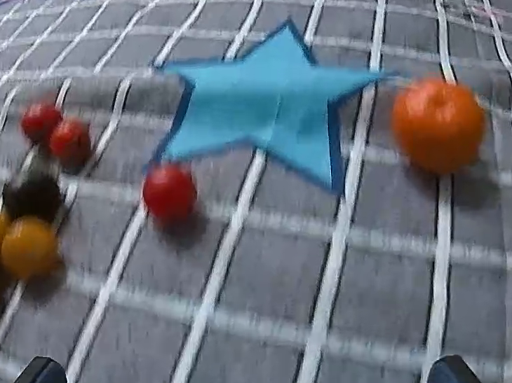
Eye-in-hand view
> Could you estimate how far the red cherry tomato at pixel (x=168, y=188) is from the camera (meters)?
0.156
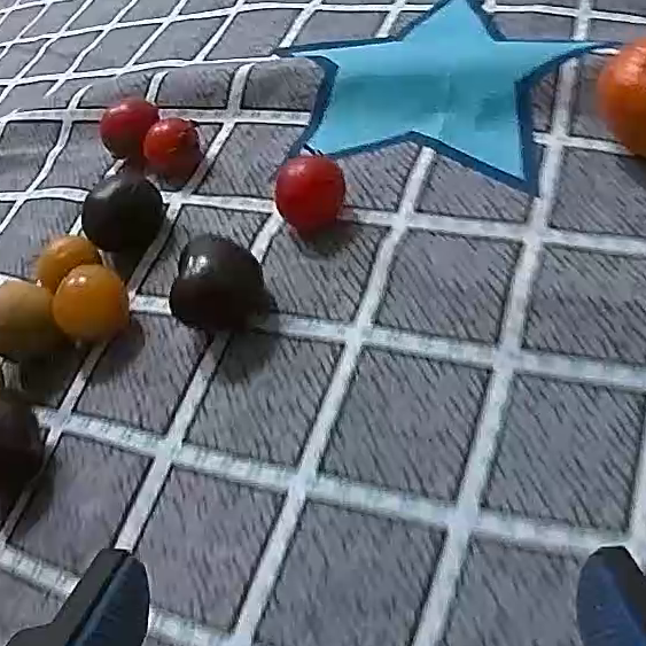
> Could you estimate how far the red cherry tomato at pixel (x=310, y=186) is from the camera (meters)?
0.196
